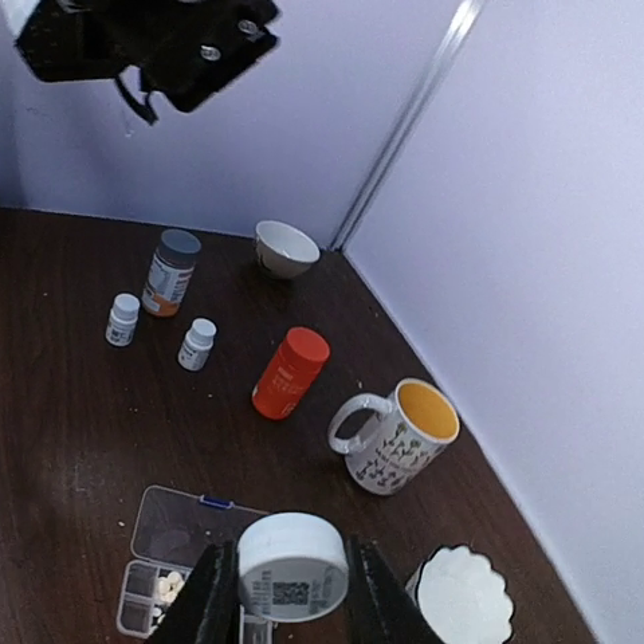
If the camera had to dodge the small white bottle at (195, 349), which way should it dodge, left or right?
right
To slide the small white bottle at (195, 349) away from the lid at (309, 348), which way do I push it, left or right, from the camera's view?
left
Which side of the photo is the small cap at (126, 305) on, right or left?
left
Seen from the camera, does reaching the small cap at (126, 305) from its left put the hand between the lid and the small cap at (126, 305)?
no
